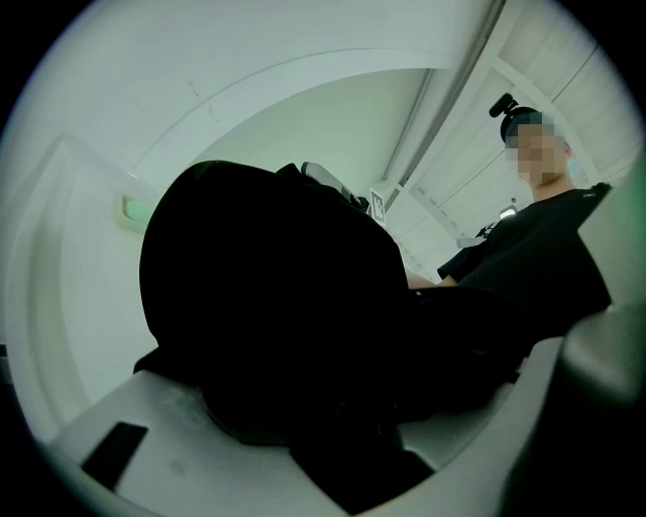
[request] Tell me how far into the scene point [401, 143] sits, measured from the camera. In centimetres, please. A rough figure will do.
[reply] 133 centimetres
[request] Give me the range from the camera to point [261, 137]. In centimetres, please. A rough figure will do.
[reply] 45 centimetres
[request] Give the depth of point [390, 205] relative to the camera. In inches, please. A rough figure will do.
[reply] 100 inches
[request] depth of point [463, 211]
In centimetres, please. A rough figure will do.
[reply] 160 centimetres
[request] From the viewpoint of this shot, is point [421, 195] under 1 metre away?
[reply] No
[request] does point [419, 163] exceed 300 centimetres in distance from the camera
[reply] No
